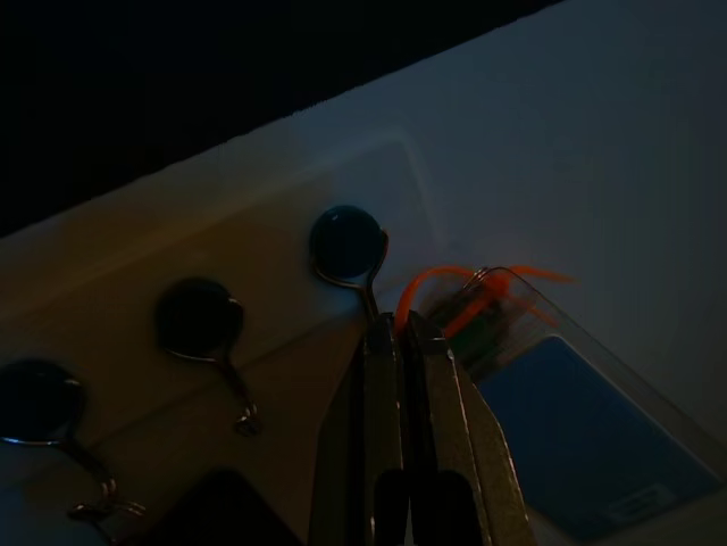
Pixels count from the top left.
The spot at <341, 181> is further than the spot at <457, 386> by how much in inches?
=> Approx. 1.7 inches
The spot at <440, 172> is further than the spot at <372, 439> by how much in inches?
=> Approx. 2.4 inches
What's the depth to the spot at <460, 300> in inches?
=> Approx. 4.9 inches
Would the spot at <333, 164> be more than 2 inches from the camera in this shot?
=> Yes
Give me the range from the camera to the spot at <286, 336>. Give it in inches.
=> Approx. 5.0 inches
